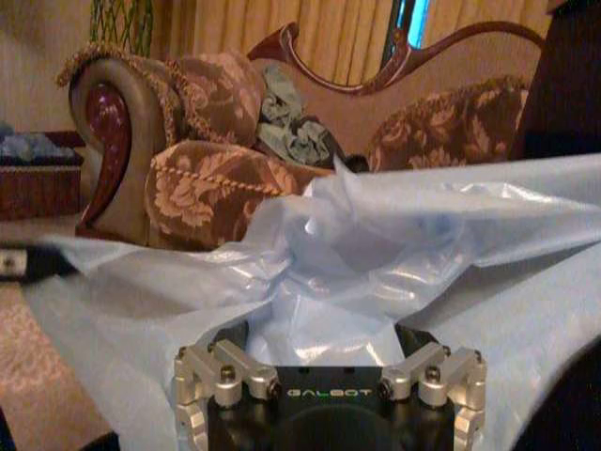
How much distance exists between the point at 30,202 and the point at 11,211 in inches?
2.56

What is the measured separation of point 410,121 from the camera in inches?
53.38

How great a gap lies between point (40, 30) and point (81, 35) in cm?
25.4

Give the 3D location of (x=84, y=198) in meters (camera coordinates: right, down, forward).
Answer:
(-1.075, -0.121, 1.473)

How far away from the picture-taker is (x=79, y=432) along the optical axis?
2.235 ft

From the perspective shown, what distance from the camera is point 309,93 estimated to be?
5.412 feet

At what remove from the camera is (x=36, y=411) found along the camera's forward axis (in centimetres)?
69.9

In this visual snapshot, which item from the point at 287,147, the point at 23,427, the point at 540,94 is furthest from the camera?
the point at 287,147

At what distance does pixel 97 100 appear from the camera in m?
0.929

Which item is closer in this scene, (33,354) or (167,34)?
(33,354)

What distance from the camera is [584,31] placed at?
35.7 centimetres

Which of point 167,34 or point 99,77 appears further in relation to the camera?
point 167,34

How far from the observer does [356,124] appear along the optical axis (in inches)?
63.56

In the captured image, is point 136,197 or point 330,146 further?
point 330,146

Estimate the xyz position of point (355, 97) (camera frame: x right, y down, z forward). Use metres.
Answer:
(0.276, -0.543, 1.639)

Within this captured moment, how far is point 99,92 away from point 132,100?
0.104 m

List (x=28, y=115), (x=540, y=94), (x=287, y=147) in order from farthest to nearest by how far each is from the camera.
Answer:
(x=28, y=115) > (x=287, y=147) > (x=540, y=94)

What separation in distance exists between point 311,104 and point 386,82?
1.361 feet

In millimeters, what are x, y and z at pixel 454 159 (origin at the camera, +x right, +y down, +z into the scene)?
(655, -236, 1320)

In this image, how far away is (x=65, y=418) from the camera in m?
0.698

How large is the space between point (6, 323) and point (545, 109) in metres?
1.301

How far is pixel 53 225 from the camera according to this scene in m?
1.310

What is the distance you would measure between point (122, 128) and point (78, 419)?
2.028ft
